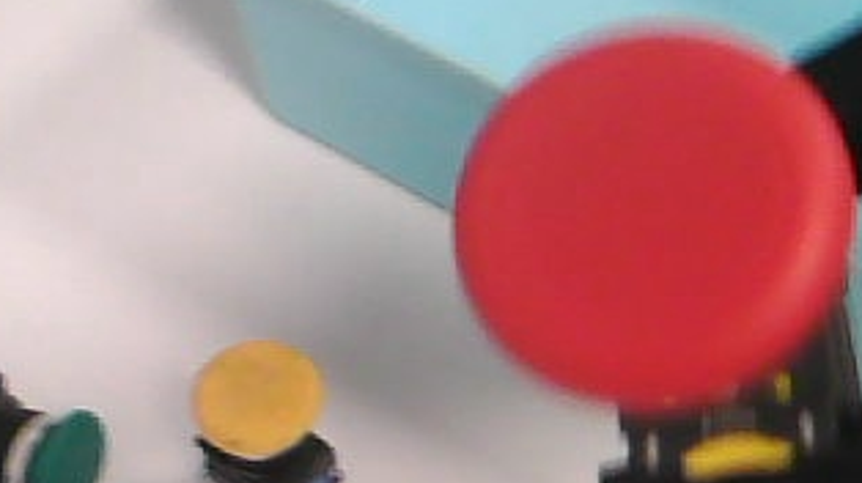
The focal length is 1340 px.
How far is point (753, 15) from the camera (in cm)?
59.7
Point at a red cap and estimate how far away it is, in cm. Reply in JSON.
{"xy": [654, 198], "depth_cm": 14.9}
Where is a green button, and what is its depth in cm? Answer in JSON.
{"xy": [61, 473], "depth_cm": 43.7}
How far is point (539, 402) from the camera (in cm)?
49.9
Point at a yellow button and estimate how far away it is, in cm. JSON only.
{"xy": [256, 391], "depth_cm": 40.6}
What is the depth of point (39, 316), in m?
0.491
